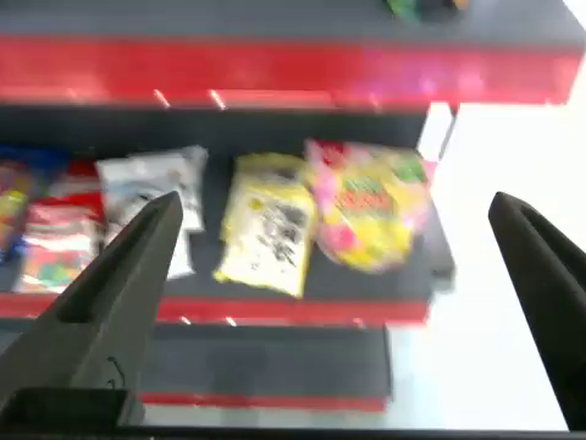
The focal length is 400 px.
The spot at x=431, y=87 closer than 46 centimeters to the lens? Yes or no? Yes
